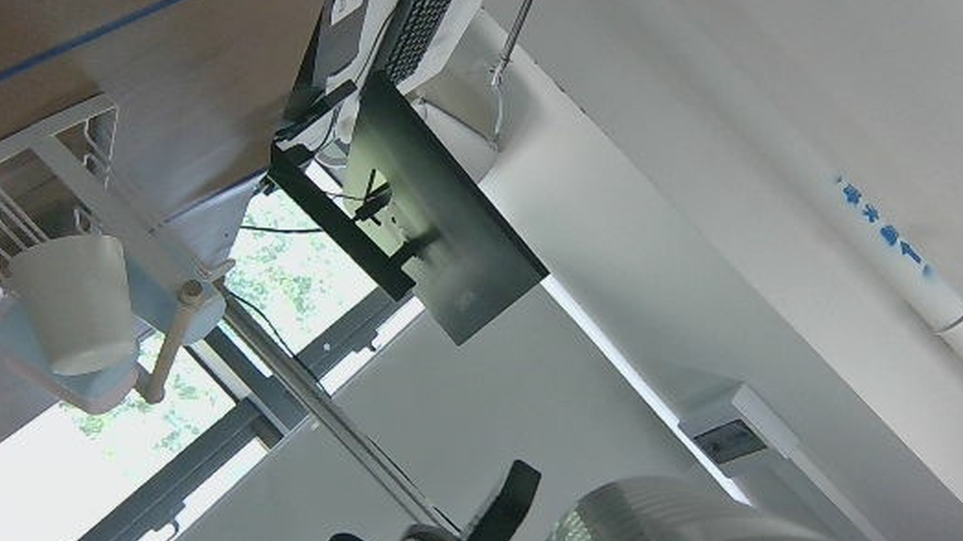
If a hand at the photo's centre retreats from the white cup located at [69, 282], does it go right or left?

right

Suppose the photo fades out column by column, beginning on the left. Is the white cup located at [69, 282] gone before the middle of the picture?

yes

